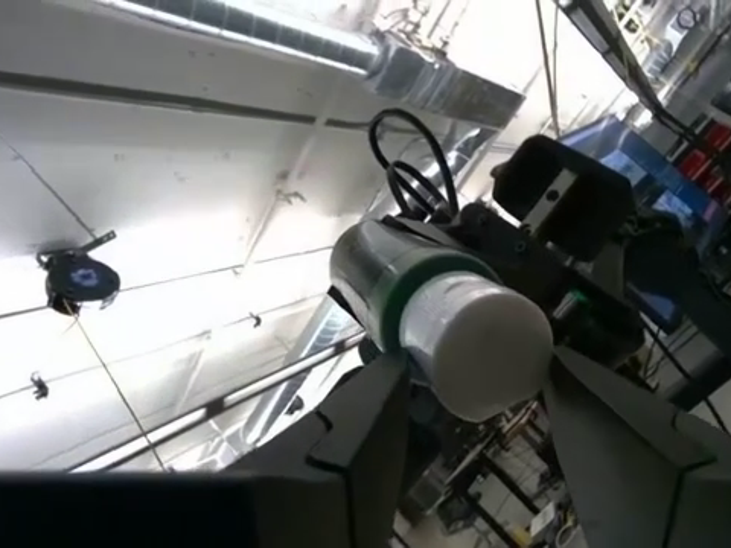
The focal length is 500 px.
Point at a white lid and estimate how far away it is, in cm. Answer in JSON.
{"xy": [477, 332], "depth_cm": 9.9}
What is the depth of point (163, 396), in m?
3.72
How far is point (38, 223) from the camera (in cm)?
219.7
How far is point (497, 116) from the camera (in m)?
3.69
